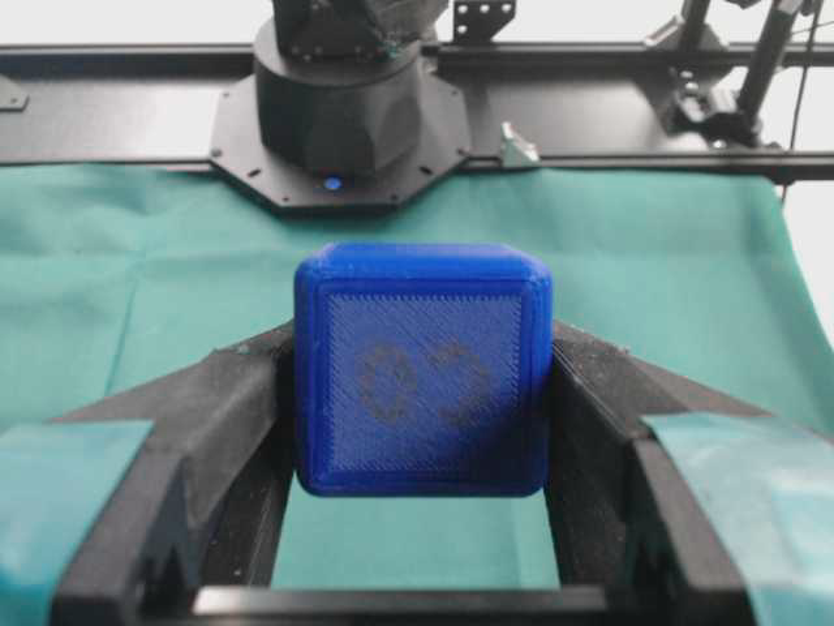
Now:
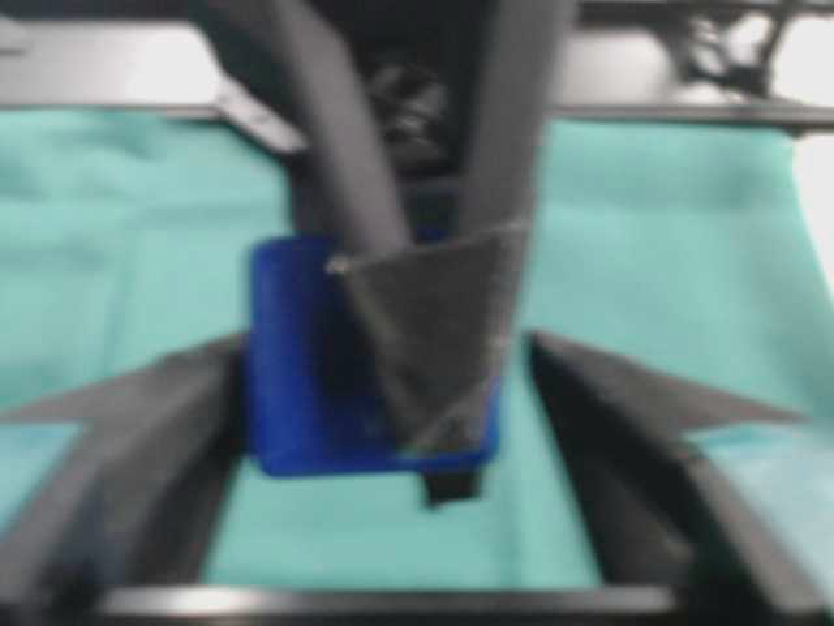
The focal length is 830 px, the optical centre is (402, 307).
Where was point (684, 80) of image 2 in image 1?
[671, 130]
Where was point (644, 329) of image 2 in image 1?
hidden
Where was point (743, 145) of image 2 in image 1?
[732, 191]
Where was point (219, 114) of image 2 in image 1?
[213, 167]
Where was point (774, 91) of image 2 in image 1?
[759, 140]
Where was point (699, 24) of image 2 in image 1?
[680, 73]
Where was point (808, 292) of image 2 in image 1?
[803, 334]
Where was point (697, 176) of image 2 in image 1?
[689, 222]
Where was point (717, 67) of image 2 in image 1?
[701, 116]
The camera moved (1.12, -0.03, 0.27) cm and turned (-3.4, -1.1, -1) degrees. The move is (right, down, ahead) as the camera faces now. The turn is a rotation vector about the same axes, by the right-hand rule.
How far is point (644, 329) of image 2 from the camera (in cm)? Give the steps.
Same point in image 1: hidden, so can't triangulate
Depth by eye ≈ 51.0 cm
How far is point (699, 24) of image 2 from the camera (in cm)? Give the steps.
Same point in image 1: (680, 73)
Lens distortion: small
Without the rotation = (680, 73) rotated by (3.4, 1.1, 1) degrees = (708, 22)
Parallax in x = 708 - 699 = 9 px, too small to triangulate
Depth by eye ≈ 71.8 cm
